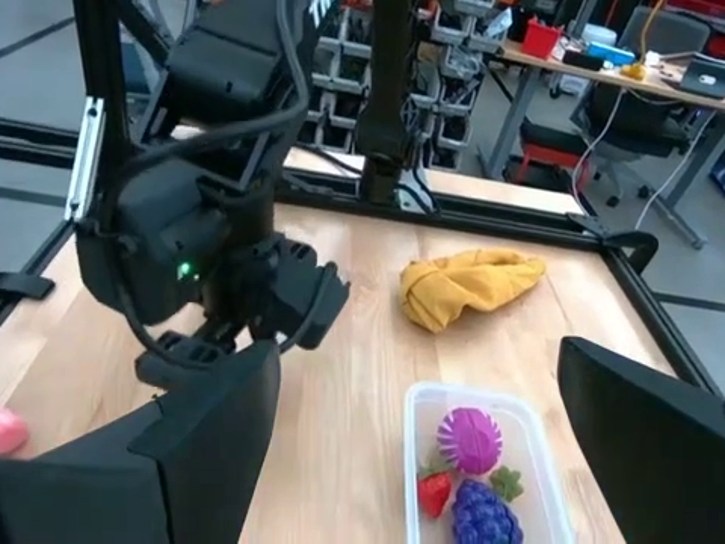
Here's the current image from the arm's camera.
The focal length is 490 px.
Query: Before I pick it up, is the purple spiky ball seen at (467, 435) wider than 0.03 m? Return a boolean.
Result: True
